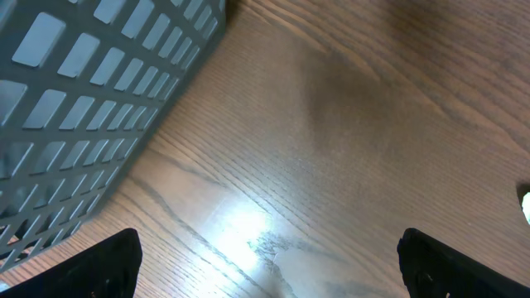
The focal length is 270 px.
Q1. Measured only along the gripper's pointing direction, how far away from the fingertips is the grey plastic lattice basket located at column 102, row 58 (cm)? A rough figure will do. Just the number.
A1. 10

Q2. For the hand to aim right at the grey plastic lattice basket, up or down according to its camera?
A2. up

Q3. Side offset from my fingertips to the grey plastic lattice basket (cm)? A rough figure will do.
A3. 10 left

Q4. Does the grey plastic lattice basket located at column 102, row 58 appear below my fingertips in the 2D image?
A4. no

